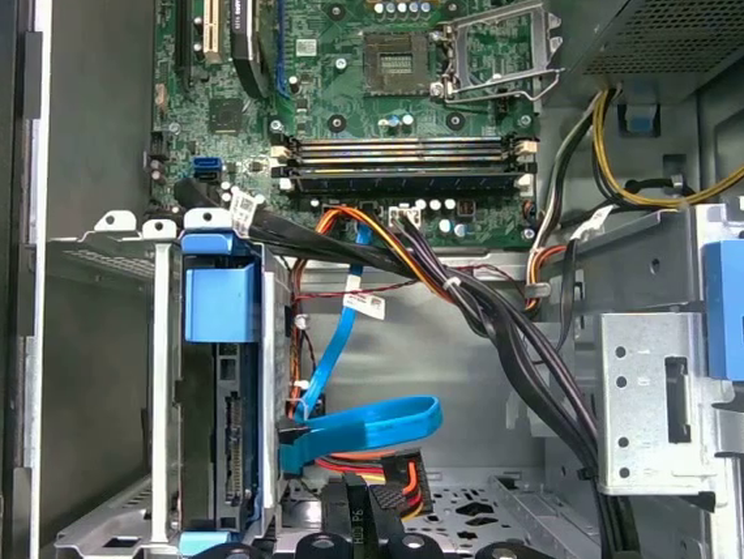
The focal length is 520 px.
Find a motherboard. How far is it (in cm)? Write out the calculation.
Position in the image: (310, 99)
Edges: (154, 118), (537, 118)
Apparent size = 537 − 154 = 383 px
True size ≈ 24.5 cm
Distance from the camera = focal length × true size / apparent size = 520 × 24.5 / 383 = 33.3 cm
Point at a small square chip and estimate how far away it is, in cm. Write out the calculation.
Position in the image: (226, 110)
Edges: (225, 98), (225, 132)
Apparent size = 132 − 98 = 34 px
True size ≈ 2.3 cm
Distance from the camera = focal length × true size / apparent size = 520 × 2.3 / 34 = 35.2 cm
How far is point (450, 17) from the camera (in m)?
0.331
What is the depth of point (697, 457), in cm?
17.1
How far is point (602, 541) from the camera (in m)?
0.180
